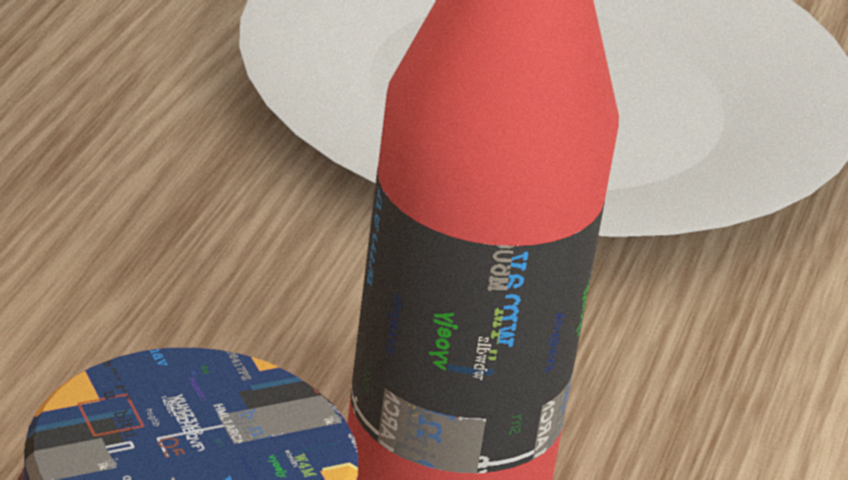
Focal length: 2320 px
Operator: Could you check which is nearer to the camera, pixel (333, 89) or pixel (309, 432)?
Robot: pixel (309, 432)
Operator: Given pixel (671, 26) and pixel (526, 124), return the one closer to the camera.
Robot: pixel (526, 124)
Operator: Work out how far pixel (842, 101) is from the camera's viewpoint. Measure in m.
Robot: 0.856
